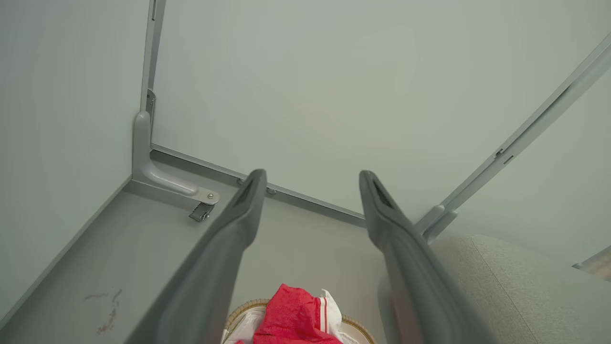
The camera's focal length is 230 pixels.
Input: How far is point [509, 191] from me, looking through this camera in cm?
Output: Point [509, 191] sits about 80.8 cm away.
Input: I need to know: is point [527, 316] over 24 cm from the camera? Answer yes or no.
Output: Yes
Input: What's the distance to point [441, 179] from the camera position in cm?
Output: About 77.0 cm.
